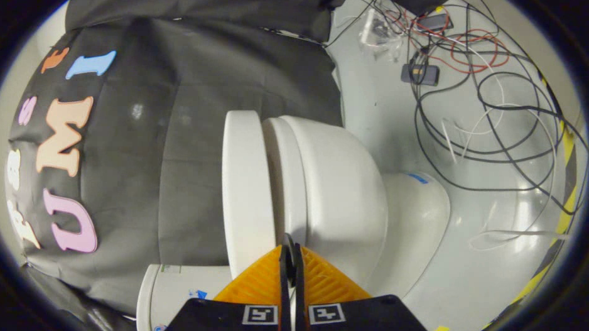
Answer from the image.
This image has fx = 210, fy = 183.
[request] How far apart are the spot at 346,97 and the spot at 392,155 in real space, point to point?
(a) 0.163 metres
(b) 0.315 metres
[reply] b
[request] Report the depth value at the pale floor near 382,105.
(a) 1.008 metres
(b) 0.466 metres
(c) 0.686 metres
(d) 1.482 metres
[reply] b
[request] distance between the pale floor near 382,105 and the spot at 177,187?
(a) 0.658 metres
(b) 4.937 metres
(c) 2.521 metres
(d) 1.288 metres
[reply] a
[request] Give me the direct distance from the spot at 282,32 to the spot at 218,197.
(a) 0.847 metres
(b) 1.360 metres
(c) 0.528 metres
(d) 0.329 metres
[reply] a
